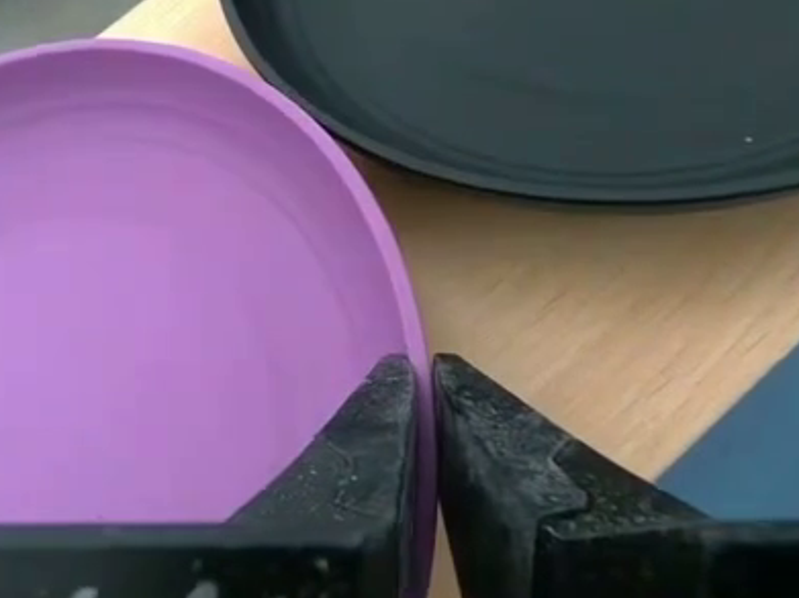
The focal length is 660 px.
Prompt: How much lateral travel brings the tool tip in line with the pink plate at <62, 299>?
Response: That's 0.084 meters to the left.

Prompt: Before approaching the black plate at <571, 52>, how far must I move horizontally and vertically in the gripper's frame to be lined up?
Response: It's 0.036 meters to the right and 0.052 meters up in the gripper's frame.

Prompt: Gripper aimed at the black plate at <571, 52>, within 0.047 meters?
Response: No.

